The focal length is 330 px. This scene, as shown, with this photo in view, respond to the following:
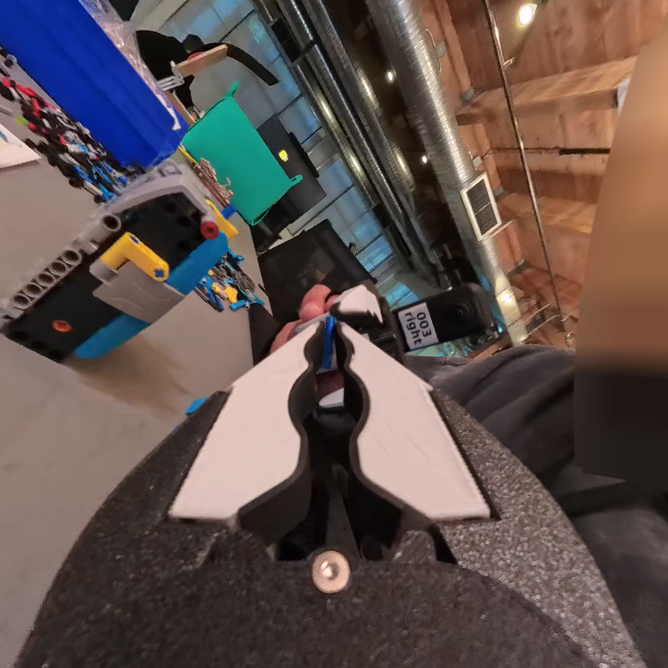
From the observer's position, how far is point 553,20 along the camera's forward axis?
2.766 meters

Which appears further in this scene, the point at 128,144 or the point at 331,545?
the point at 128,144

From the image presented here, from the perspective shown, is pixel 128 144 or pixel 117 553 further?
pixel 128 144

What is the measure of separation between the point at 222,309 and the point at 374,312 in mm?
265

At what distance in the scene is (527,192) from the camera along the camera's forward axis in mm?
4041

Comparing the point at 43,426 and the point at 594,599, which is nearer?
the point at 594,599

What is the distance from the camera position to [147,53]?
2686 millimetres

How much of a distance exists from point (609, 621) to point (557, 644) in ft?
0.042

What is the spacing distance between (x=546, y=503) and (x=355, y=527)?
34.5 centimetres

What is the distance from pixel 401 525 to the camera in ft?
0.215

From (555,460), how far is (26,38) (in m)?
0.725

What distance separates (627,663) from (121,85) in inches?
23.90

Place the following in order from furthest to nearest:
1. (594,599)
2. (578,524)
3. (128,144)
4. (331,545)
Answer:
(128,144), (578,524), (331,545), (594,599)

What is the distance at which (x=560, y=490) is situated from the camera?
0.934 feet

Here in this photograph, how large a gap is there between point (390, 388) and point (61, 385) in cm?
16.9

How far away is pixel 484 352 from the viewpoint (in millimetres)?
4833

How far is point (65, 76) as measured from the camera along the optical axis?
0.424m

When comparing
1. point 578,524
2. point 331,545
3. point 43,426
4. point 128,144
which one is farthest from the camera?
point 128,144

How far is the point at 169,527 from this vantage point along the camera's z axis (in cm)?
5.9

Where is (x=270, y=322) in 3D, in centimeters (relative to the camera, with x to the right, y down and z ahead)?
(-10.2, -1.4, 53.6)

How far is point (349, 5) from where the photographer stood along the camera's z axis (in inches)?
165.04

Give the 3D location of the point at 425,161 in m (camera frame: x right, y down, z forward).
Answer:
(1.341, -2.482, 5.051)

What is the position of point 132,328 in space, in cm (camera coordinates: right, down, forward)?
(-10.7, -0.2, 17.7)
